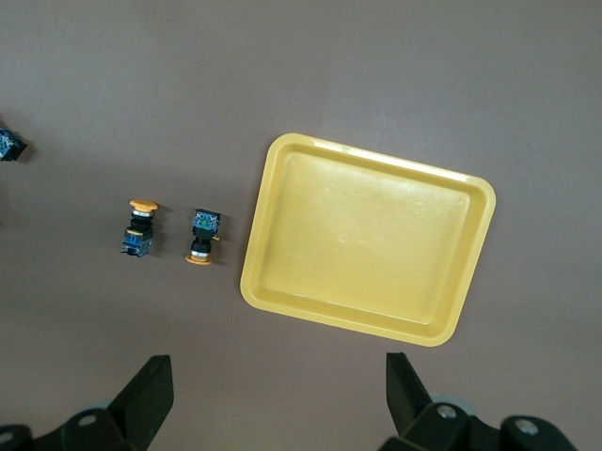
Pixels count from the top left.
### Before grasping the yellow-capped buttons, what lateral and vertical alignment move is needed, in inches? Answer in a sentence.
Centering the claw on the yellow-capped buttons means moving it 8.8 inches left and 0.5 inches up.

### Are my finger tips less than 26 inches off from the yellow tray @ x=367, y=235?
Yes.

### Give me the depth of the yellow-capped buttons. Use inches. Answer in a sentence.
The picture puts the yellow-capped buttons at a depth of 21.0 inches.

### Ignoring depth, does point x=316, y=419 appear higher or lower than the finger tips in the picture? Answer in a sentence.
In the picture, point x=316, y=419 appears lower than the finger tips.

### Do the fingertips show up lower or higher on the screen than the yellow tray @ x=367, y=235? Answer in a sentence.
The fingertips are lower in the picture.

